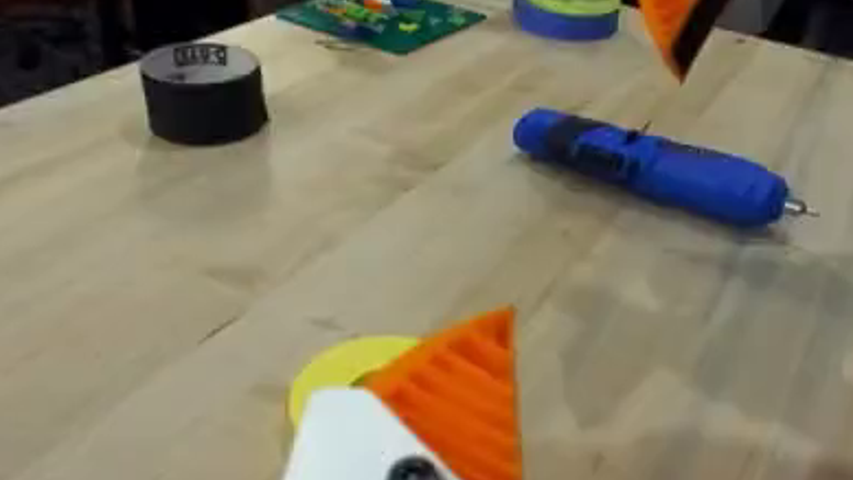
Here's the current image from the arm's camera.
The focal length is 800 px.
**How wide is the screwdriver, for grasping purposes?
[A] 22 millimetres [B] 97 millimetres [C] 10 millimetres [D] 46 millimetres**
D

**What distance is the screwdriver from the camera at?
[A] 559 millimetres [B] 290 millimetres**
A

**Estimate the physical length of the screwdriver from the picture.
[A] 221 millimetres [B] 59 millimetres [C] 31 millimetres [D] 115 millimetres**
A

